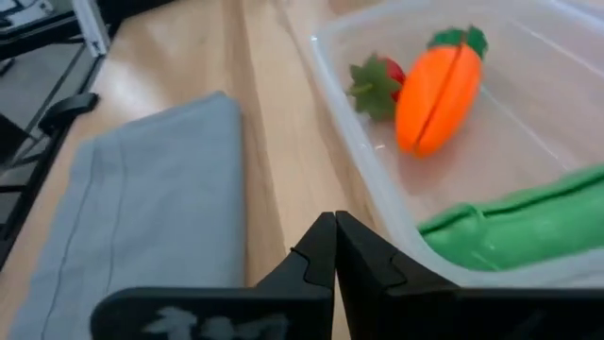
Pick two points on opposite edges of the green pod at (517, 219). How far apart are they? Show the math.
Physical size ≈ 2.6 cm
Edges: (510, 195), (530, 264)
Size in pixels = sqrt((530 - 510)^2 + (264 - 195)^2) = 72 px
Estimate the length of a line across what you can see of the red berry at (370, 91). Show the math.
Physical size ≈ 3.3 cm
Edges: (365, 112), (381, 57)
Size in pixels = sqrt((381 - 365)^2 + (112 - 57)^2) = 57 px
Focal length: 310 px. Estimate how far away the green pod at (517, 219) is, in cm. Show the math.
Distance = focal length * physical size / size in pixels = 310 * 2.6 / 72 = 11.2 cm
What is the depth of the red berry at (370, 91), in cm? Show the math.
Distance = focal length * physical size / size in pixels = 310 * 3.3 / 57 = 17.9 cm
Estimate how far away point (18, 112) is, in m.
2.090
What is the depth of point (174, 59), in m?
0.320
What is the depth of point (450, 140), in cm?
17.1
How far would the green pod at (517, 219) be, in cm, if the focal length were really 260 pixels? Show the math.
Distance = focal length * physical size / size in pixels = 260 * 2.6 / 72 = 9.4 cm
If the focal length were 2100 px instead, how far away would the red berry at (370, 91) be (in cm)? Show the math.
Distance = focal length * physical size / size in pixels = 2100 * 3.3 / 57 = 121.6 cm
